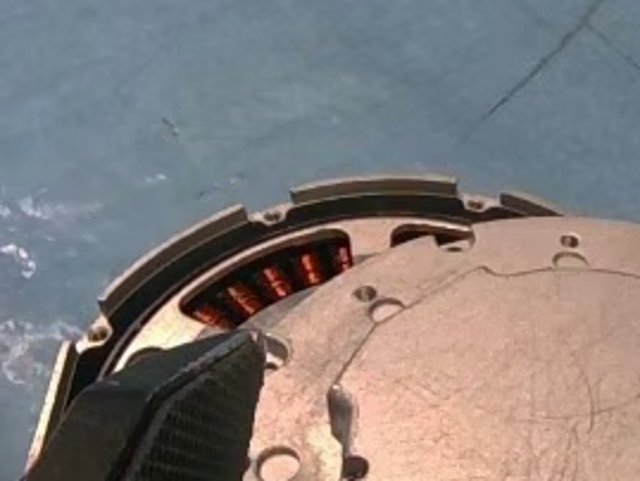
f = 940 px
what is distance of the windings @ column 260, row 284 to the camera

The windings @ column 260, row 284 sits about 15.4 centimeters away.

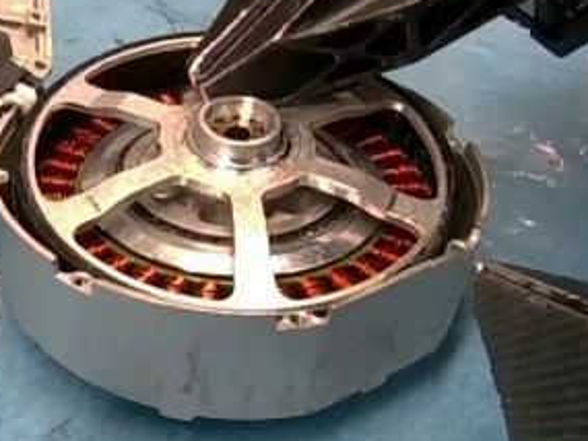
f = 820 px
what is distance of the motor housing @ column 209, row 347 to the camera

The motor housing @ column 209, row 347 sits about 11.9 centimeters away.

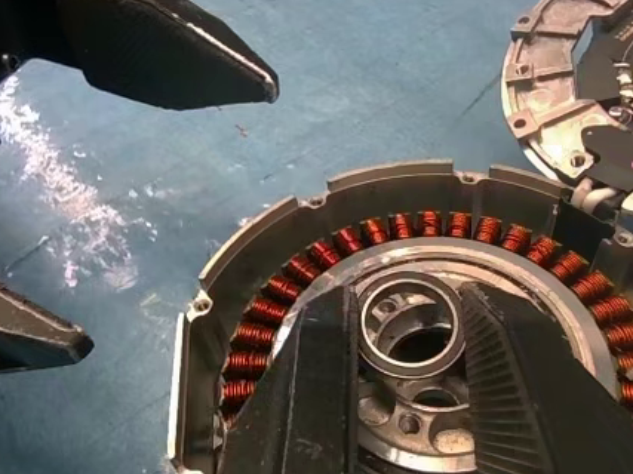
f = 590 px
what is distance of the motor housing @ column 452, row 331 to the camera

The motor housing @ column 452, row 331 sits about 10.0 centimeters away.

